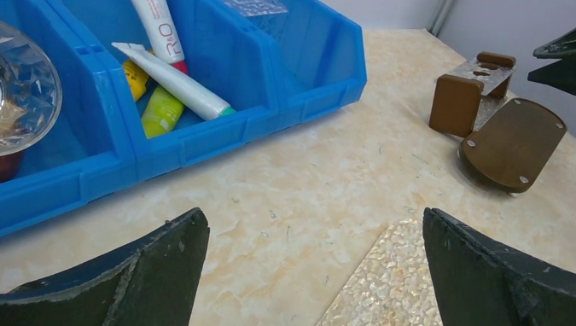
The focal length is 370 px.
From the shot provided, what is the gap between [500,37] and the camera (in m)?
0.79

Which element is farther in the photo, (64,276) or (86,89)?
(86,89)

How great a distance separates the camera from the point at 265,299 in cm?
29.0

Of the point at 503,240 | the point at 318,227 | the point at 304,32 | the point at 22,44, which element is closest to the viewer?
the point at 22,44

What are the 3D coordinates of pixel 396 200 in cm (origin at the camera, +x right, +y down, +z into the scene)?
(12.2, 4.2, 40.6)

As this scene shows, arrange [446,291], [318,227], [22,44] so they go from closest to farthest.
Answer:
[446,291] < [22,44] < [318,227]

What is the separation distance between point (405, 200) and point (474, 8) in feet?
2.13

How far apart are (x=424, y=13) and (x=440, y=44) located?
0.370ft

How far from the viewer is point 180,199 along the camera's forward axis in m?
0.35

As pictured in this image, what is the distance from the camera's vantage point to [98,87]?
275mm

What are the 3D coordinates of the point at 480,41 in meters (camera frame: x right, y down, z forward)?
(0.447, -0.282, 0.825)

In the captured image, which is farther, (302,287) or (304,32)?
(304,32)

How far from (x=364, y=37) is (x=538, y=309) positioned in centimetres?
73.8

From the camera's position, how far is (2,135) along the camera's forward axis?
27.8 centimetres

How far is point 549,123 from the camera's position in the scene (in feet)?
1.90

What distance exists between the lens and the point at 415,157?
473 millimetres

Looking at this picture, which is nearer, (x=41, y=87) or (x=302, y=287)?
(x=41, y=87)

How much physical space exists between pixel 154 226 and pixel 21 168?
12.3 cm

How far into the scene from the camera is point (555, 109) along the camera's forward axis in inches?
27.90

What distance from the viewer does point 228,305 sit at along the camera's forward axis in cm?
28.2

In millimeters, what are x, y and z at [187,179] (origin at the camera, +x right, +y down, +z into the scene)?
(-97, 16, 366)

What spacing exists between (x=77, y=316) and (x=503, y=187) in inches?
18.32

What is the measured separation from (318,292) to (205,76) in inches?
11.26
